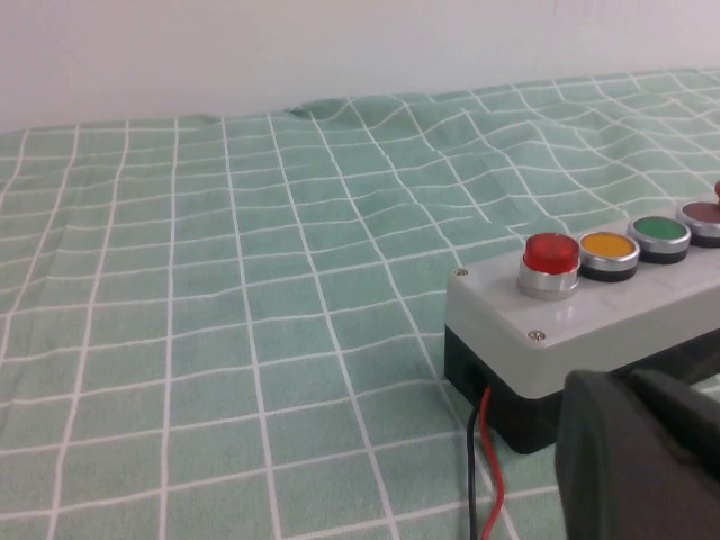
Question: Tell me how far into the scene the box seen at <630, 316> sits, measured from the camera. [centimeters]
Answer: Around 30.1 cm

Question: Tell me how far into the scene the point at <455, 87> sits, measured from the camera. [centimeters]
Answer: Around 76.0 cm

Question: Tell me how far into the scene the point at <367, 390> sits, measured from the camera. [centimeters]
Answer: Around 36.0 cm

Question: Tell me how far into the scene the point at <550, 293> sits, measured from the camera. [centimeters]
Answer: Around 30.9 cm

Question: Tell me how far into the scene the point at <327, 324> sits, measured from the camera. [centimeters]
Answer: Around 41.2 cm

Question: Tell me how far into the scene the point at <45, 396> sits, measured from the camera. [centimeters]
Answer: Around 36.8 cm

